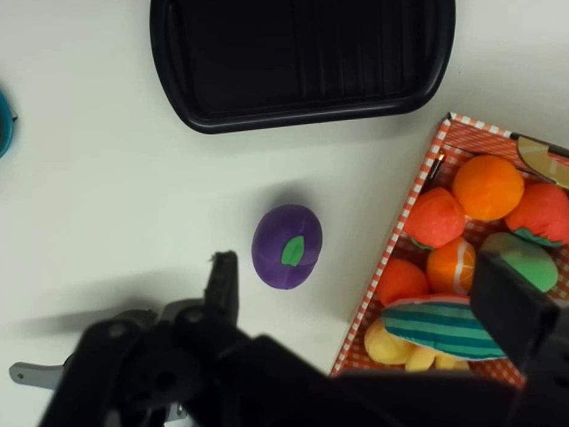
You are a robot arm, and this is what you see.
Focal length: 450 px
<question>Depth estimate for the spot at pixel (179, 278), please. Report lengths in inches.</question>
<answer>19.1</answer>
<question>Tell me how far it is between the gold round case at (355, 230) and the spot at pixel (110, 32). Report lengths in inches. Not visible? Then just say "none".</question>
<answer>none</answer>
